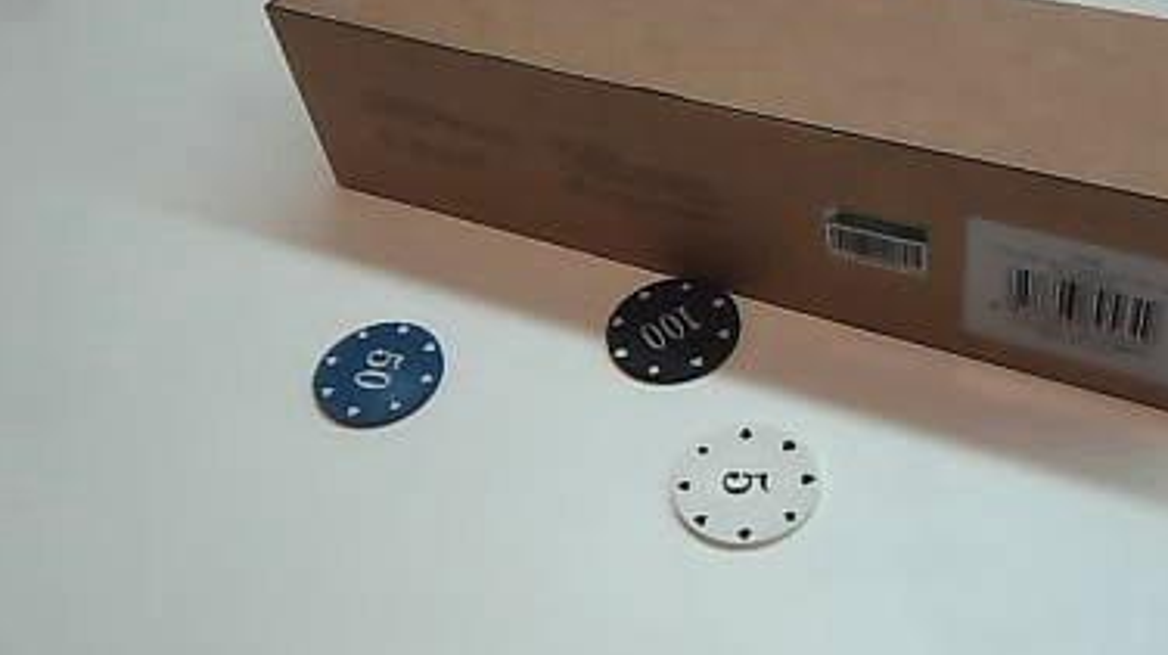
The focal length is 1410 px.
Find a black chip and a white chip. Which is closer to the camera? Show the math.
Black chip: pixel (675, 330), depth ~ 40.3 cm
White chip: pixel (747, 485), depth ~ 36.5 cm
Compare the depths: 36.5 < 40.3
Closer to the camera: white chip
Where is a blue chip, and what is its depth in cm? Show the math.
Pixel: (380, 374)
Edges: (316, 390), (446, 358)
Size in pixels = sqrt((446 - 316)**2 + (390 - 358)**2) = 134 px
Physical size ~ 3.9 cm
Distance = focal length * physical size / size in pixels = 1410 * 3.9 / 134 = 41.0 cm
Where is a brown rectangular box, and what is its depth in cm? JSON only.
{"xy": [821, 159], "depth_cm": 35.4}
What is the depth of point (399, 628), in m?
0.357
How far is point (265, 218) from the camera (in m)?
0.465
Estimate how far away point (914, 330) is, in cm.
38.3
